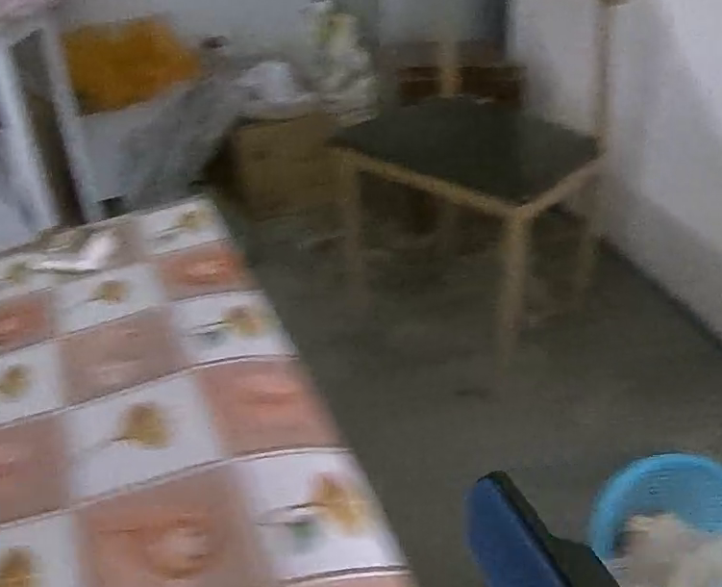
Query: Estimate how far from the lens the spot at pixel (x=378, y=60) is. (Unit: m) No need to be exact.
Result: Around 1.73 metres.
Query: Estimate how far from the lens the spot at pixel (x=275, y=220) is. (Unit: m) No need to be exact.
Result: Around 1.65 metres.
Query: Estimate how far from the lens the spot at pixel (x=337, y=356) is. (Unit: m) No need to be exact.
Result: Around 1.15 metres.
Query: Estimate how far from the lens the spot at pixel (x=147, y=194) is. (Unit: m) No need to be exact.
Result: Around 1.35 metres.
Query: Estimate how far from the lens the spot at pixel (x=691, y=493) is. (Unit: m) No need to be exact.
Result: Around 0.65 metres.
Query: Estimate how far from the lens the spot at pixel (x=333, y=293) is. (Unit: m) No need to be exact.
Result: Around 1.34 metres.
